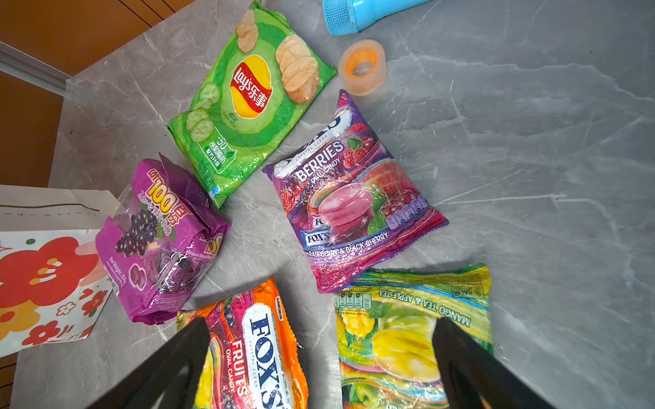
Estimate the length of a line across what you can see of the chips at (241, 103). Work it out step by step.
True size ≈ 21.0 cm
Edges: (192, 167), (296, 34)
Apparent size = √((296 − 192)² + (167 − 34)²) = 169 px
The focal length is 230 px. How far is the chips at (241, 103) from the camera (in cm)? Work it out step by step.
Depth = focal length × true size / apparent size = 230 × 21.0 / 169 = 28.6 cm
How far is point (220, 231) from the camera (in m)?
0.293
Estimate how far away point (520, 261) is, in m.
0.185
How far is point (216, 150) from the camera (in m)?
0.303
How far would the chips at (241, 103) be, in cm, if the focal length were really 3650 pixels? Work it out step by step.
Depth = focal length × true size / apparent size = 3650 × 21.0 / 169 = 453.6 cm
